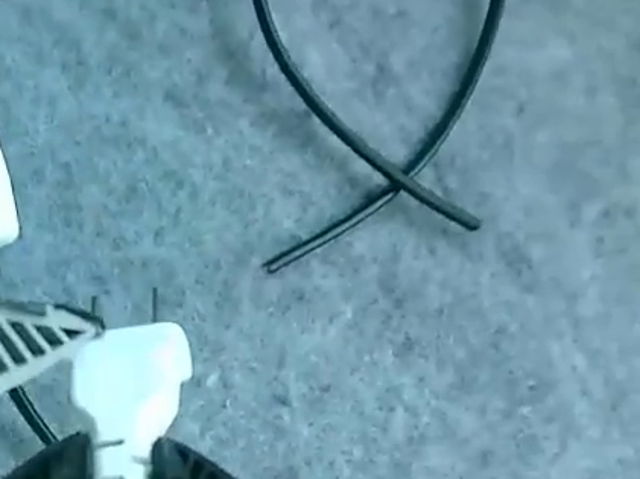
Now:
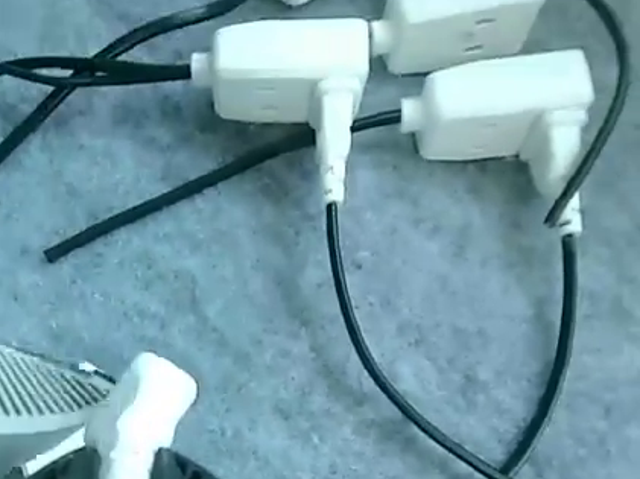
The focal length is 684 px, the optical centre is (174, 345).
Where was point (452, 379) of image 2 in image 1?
[363, 69]
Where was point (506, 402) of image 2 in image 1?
[417, 97]
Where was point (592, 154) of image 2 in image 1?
out of view
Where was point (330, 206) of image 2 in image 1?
out of view
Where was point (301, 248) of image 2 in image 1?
out of view
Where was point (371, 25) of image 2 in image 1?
out of view
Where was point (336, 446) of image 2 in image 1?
[232, 139]
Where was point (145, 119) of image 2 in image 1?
out of view
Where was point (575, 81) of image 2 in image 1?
out of view
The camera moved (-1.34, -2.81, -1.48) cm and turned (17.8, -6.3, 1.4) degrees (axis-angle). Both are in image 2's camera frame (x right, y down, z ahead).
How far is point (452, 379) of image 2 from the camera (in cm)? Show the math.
Match in image 1: (363, 69)
Lens distortion: small
Without the rotation = (363, 69) rotated by (-17.8, 6.3, -1.4) degrees = (426, 285)
Shift in y = 285 - 379 = -94 px
Pixels from centre = 285 - 345 = -60 px
Depth = (focal length × move down - pixels from centre × move ahead) / shift = (684 × (-2.81) - (-60) × (-1.48)) / (-94) = (-1922.04 - 88.8) / (-94) = -2010.84 / (-94) = 21.4 cm
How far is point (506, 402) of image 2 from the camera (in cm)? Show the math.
Match in image 1: (417, 97)
Lens distortion: small
Without the rotation = (417, 97) rotated by (-17.8, 6.3, -1.4) degrees = (484, 307)
Shift in y = 307 - 402 = -95 px
Pixels from centre = 307 - 345 = -38 px
Depth = (focal length × move down - pixels from centre × move ahead) / shift = (684 × (-2.81) - (-38) × (-1.48)) / (-95) = (-1922.04 - 56.24) / (-95) = -1978.28 / (-95) = 20.8 cm
